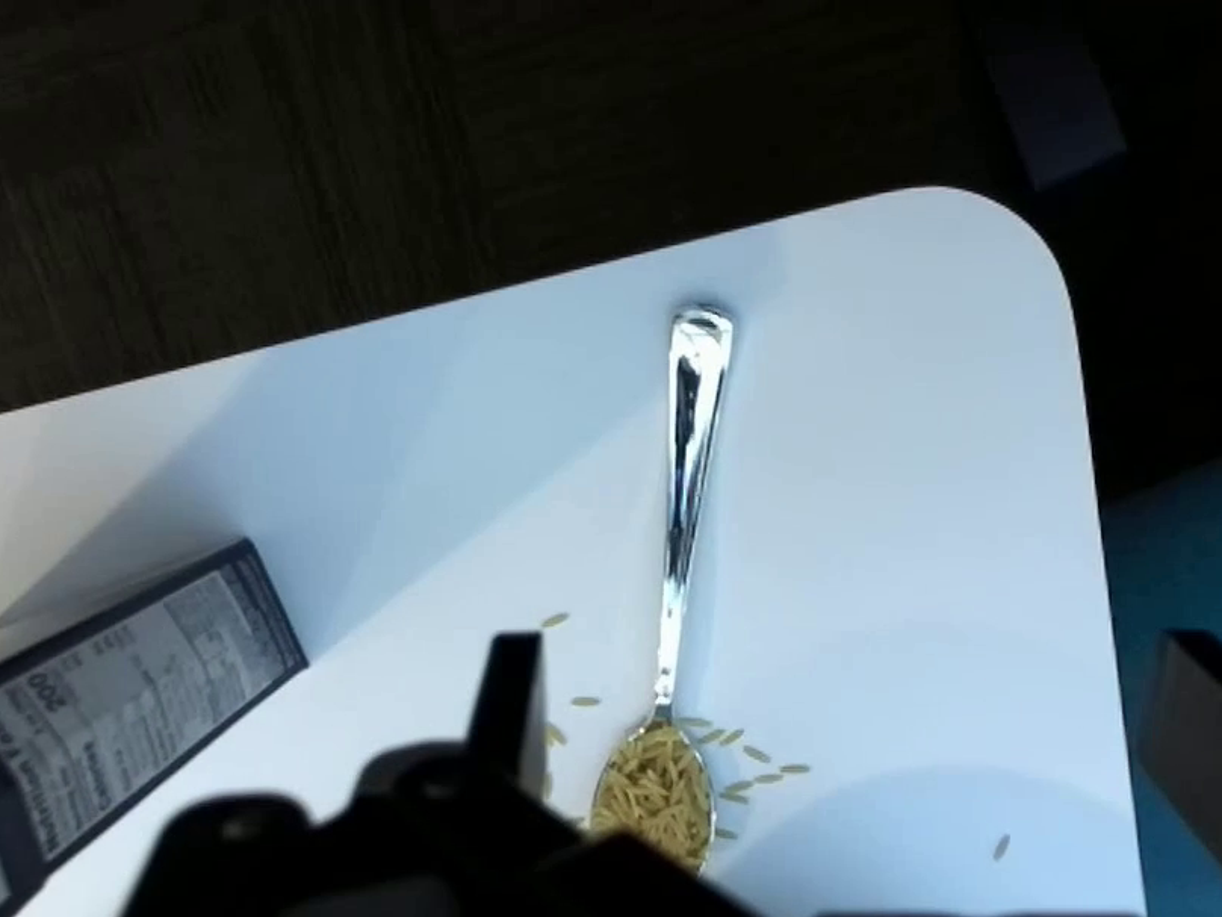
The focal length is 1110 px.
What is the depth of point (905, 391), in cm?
29.7
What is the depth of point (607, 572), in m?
0.321
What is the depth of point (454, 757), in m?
0.120
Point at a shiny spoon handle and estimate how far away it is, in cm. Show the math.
Pixel: (700, 327)
Endpoints: (669, 720), (703, 308)
Span in the image = sqrt((703 - 669)**2 + (720 - 308)**2) = 413 px
Actual span ~ 11.8 cm
Distance from the camera = focal length * actual span / span in the image = 1110 * 11.8 / 413 = 31.7 cm
